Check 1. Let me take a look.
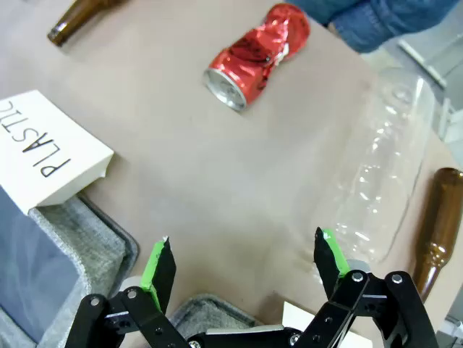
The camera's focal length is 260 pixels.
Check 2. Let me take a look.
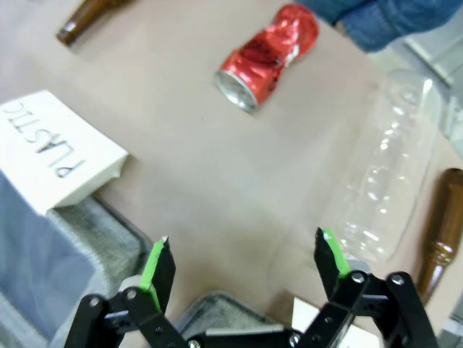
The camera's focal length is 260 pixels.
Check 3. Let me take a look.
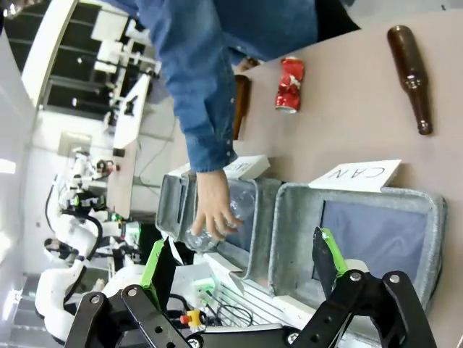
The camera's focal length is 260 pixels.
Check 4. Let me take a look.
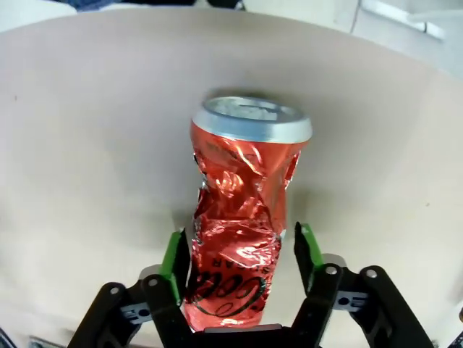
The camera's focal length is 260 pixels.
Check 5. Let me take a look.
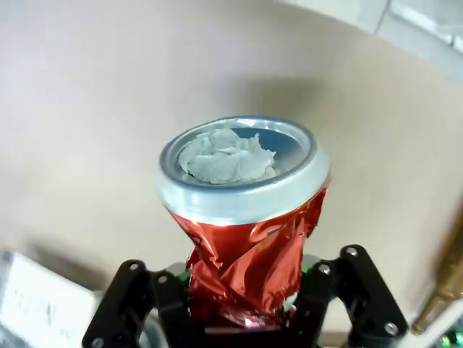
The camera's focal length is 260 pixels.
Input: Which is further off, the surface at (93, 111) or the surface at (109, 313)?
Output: surface at (93, 111)
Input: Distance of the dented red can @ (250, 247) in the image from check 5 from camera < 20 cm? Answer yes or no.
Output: Yes
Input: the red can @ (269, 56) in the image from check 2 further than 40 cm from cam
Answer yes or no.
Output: No
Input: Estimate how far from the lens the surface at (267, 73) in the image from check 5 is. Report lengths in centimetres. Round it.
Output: 16
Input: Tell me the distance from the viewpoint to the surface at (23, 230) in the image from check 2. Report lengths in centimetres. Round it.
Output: 22
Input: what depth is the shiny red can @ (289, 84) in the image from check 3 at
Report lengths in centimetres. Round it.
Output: 57
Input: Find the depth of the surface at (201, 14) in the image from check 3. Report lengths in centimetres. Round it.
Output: 41
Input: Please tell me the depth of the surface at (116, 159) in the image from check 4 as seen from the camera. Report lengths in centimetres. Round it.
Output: 14
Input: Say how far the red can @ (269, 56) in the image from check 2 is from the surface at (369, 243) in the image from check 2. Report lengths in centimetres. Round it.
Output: 23
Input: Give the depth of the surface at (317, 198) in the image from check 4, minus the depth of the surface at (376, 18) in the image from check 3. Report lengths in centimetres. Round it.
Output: -109
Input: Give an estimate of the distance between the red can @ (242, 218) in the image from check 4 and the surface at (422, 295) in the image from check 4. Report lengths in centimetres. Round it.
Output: 25
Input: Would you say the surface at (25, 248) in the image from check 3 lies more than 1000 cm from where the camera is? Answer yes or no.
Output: No
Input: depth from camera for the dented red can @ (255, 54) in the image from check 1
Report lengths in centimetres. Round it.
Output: 23
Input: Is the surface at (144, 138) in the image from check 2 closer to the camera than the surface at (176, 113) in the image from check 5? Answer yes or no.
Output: No
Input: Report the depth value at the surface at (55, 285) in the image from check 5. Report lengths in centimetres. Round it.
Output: 23
